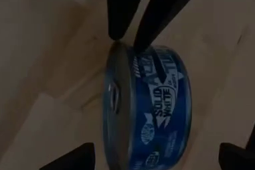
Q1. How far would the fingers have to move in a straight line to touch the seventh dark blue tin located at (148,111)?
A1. Around 2.3 cm.

